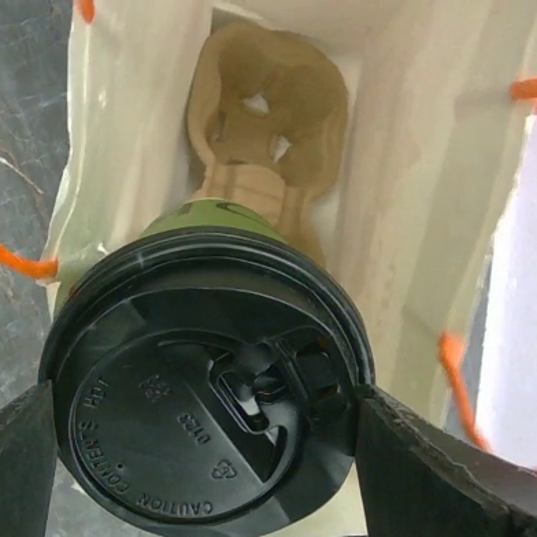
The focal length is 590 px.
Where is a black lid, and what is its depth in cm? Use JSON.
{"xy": [206, 366], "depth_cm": 14.2}
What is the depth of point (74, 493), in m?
0.434
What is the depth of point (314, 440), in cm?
14.7
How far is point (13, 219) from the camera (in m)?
0.362
